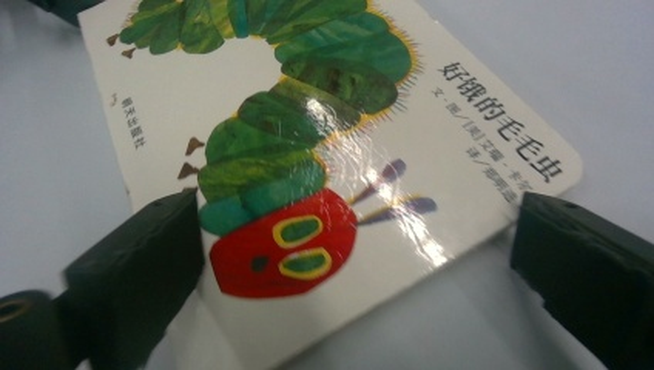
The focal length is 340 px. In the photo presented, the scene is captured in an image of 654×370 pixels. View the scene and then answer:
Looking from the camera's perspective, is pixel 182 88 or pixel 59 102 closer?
pixel 182 88

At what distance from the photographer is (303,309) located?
81 millimetres

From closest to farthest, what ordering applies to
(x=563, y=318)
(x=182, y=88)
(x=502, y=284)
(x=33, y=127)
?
(x=563, y=318)
(x=502, y=284)
(x=182, y=88)
(x=33, y=127)

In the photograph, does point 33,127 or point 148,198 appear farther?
point 33,127

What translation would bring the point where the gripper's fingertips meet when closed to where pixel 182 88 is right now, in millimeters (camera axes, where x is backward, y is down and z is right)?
(-6, -40, -59)

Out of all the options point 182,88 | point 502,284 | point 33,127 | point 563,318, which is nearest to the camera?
point 563,318

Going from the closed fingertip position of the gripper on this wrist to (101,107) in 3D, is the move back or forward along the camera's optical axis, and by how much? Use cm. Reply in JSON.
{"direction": "forward", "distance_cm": 3.5}

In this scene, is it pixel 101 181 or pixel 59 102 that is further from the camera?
pixel 59 102

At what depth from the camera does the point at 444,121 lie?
9.6 centimetres

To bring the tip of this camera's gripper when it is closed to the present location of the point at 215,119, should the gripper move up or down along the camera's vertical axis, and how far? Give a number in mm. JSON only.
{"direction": "up", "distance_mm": 27}

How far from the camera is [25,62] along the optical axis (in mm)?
170

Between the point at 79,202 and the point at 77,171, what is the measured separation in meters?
0.015

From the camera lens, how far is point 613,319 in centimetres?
6.1

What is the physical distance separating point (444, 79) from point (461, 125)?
1.7 cm

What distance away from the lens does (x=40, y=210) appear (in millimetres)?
127

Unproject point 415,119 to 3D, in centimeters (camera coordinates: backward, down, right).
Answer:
(-9.7, -1.9, 2.6)

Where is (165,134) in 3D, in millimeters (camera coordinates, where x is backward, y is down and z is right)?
(-107, -16, -52)

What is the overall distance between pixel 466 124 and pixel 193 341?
0.092 metres

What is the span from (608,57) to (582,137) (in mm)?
39

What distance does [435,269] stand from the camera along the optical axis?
8.2cm

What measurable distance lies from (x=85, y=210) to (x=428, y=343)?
0.126m

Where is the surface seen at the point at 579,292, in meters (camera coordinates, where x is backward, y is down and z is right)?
(-0.066, 0.021, 0.050)

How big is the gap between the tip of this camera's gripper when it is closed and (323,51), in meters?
0.053

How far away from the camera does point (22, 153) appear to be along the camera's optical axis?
0.463 ft

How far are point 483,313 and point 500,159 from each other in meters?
0.042

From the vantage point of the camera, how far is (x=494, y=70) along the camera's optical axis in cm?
12.8

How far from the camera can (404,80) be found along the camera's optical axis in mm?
103
